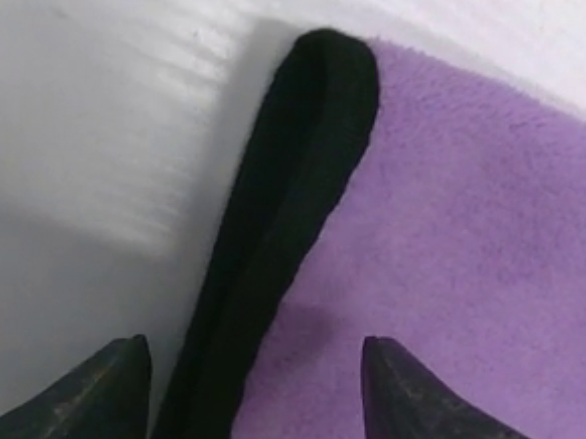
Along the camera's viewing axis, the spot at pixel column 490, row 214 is 16 cm out.
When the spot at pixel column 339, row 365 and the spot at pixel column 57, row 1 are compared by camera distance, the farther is the spot at pixel column 339, row 365.
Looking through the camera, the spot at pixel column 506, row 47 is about 17 cm away.
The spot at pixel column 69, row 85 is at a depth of 13 cm.
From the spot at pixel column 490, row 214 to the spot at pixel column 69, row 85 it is 9 cm.
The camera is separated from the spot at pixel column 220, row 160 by 15 cm.
